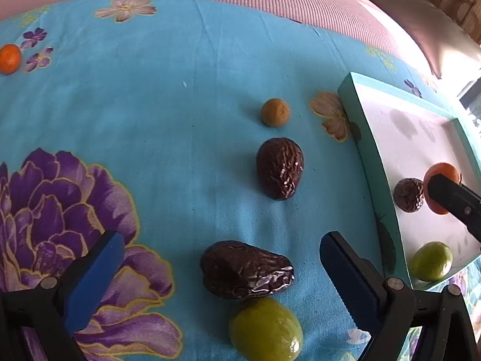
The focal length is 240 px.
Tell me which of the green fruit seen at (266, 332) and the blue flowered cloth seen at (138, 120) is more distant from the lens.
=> blue flowered cloth
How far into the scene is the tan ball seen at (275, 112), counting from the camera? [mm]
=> 196
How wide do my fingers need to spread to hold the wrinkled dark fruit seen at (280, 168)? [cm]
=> 3.4
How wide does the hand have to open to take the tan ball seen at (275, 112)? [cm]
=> 2.6
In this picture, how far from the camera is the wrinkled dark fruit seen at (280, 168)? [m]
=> 0.160
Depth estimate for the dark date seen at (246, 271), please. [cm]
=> 11.3
